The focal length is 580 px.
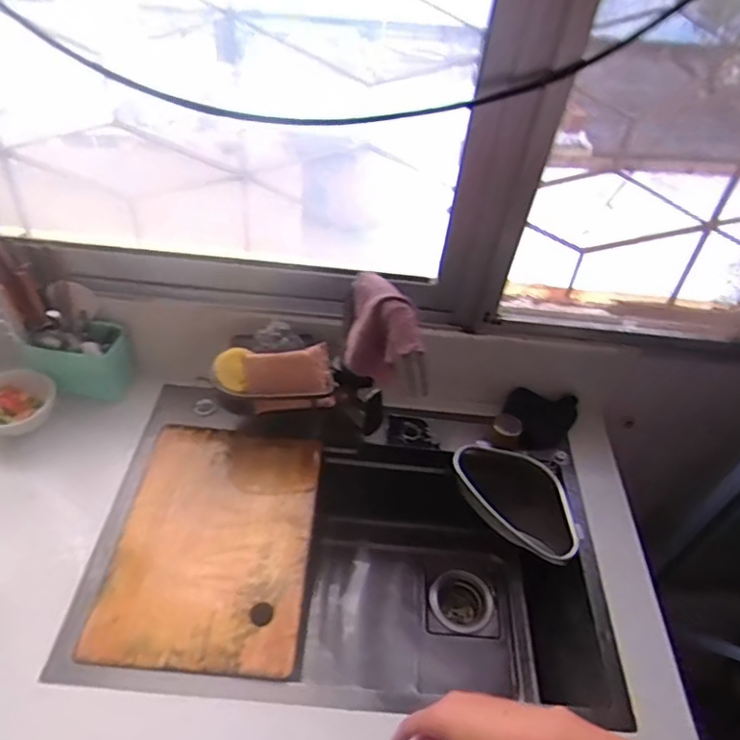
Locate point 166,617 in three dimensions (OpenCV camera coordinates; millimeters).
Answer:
(-244, 297, 694)

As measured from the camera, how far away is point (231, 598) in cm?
71.7

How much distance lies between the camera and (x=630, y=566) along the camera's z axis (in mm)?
845

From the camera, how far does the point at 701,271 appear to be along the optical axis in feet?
3.123

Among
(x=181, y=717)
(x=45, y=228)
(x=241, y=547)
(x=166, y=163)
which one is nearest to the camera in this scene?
(x=181, y=717)

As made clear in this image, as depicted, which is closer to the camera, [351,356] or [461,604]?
[351,356]

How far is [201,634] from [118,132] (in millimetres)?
690

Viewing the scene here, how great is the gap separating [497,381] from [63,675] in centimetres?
70.5

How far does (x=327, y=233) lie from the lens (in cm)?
97.7

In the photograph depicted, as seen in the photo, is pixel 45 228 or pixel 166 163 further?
pixel 45 228

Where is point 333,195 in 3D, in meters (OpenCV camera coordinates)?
(-0.057, -0.274, 0.908)

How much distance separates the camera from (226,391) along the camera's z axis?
31.04 inches

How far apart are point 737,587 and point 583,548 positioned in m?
0.890

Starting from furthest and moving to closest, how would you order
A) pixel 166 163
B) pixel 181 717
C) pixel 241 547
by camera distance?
pixel 166 163
pixel 241 547
pixel 181 717

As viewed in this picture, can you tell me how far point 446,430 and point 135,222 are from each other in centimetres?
61.4

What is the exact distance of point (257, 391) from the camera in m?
0.810

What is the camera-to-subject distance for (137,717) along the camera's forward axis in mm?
624

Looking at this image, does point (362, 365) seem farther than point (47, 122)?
No

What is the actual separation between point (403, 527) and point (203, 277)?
544 mm

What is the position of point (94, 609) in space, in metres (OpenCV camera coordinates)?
(-0.329, 0.287, 0.692)

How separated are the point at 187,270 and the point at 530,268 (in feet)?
1.853

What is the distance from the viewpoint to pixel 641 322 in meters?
0.932

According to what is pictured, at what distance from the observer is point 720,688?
1095mm
